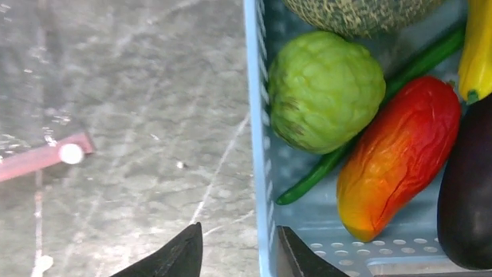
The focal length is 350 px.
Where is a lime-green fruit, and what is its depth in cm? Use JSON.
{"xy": [327, 81], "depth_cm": 18.5}
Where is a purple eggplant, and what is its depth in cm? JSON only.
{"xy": [491, 182], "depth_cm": 19.5}
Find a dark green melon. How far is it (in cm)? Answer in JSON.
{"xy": [364, 18], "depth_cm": 17.2}
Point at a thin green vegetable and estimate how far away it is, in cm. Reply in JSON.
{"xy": [446, 45], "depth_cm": 22.8}
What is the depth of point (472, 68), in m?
0.191
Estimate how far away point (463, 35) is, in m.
0.225
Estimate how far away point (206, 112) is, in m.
0.265
